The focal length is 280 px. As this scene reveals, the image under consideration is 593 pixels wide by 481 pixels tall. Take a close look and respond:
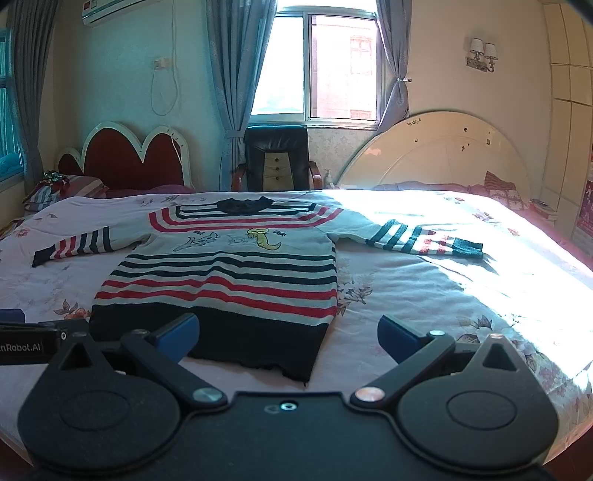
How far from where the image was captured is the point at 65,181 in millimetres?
1425

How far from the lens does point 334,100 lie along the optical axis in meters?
1.795

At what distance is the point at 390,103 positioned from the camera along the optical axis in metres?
1.675

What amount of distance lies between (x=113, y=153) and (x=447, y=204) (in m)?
2.284

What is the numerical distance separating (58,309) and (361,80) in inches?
84.20

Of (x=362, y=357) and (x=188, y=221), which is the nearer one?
(x=362, y=357)

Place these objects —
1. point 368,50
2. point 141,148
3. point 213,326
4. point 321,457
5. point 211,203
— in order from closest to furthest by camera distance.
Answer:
1. point 321,457
2. point 213,326
3. point 211,203
4. point 368,50
5. point 141,148

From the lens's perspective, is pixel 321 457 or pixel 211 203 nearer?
pixel 321 457

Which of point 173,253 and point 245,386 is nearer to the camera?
point 245,386

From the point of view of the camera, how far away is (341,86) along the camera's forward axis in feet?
5.713

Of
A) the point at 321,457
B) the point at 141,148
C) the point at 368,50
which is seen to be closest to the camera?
the point at 321,457

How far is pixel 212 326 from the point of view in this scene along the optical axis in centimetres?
36.0

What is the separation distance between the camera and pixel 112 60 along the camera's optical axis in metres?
1.469

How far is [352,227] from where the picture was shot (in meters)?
0.632

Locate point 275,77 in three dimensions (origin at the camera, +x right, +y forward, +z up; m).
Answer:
(-0.107, 1.710, 1.270)

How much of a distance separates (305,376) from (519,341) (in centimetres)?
33.7

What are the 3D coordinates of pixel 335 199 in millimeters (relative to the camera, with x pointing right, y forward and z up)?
(132, 800, 156)

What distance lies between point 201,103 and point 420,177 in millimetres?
1760

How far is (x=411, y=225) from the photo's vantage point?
652 millimetres

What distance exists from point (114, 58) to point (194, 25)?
2.372ft

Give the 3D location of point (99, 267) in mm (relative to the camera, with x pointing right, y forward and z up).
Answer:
(-410, 490, -32)

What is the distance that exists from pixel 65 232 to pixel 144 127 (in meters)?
1.541

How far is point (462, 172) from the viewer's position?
1.908 meters
